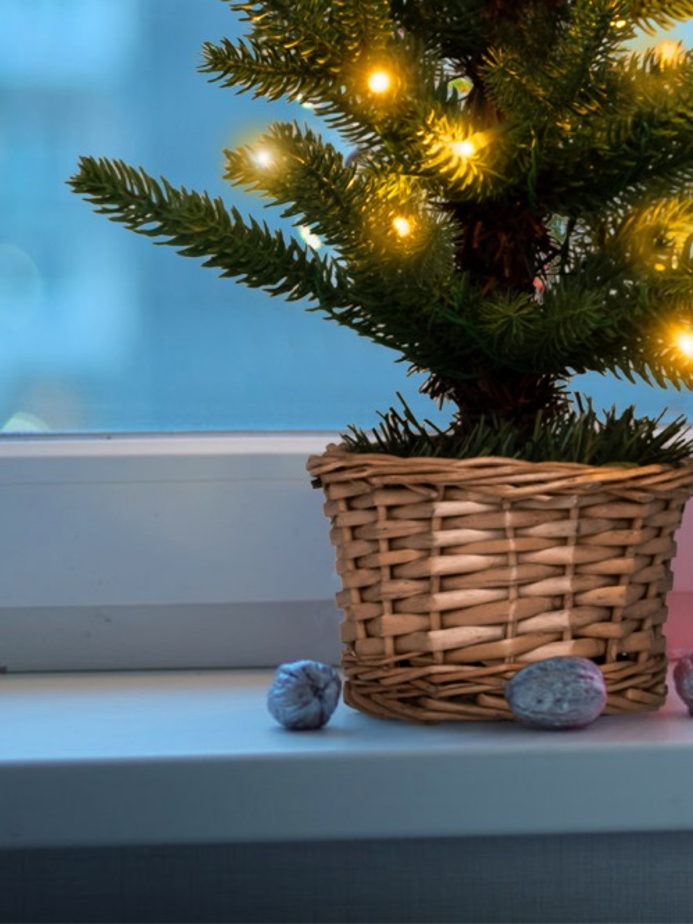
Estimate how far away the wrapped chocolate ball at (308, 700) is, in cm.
218.6
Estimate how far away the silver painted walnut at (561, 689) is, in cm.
216.7
